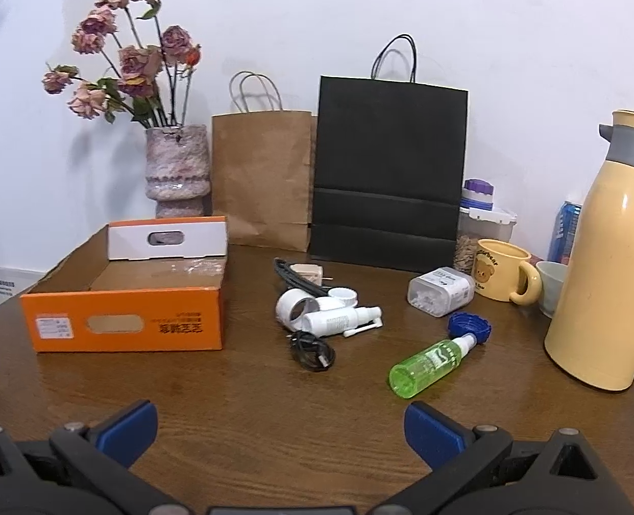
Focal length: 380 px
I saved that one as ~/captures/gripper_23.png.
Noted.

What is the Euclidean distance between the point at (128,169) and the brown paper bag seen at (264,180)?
Roughly 384 mm.

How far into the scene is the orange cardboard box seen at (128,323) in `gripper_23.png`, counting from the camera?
The depth is 350 mm.

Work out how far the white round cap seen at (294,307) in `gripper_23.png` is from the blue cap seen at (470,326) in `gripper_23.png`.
My estimate is 219 mm.

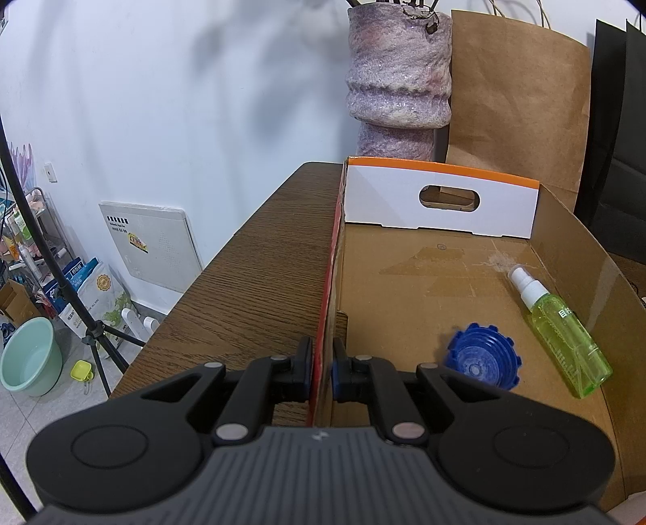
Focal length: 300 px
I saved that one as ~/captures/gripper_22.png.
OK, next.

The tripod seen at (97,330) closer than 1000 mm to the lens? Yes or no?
yes

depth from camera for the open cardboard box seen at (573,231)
It's 212 mm away.

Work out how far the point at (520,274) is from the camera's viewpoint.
It's roughly 223 mm from the lens.

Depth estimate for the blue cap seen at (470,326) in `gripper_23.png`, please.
Approximately 440 mm.

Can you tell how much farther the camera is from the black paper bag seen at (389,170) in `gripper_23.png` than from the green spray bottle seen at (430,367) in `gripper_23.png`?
The black paper bag seen at (389,170) in `gripper_23.png` is farther by 303 mm.

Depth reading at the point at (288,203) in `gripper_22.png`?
Around 369 mm.

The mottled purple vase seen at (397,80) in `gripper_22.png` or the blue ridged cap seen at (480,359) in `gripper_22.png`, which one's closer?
That would be the blue ridged cap.

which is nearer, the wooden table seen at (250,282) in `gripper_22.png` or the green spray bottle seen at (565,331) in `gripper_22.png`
The green spray bottle is nearer.

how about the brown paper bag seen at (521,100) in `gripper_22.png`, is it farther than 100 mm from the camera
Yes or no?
yes

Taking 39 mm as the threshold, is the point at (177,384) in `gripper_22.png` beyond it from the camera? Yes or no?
yes

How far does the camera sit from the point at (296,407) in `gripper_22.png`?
It's 175 mm away.

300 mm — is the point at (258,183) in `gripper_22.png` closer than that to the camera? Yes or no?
no

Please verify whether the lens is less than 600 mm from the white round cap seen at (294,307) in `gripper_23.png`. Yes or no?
yes

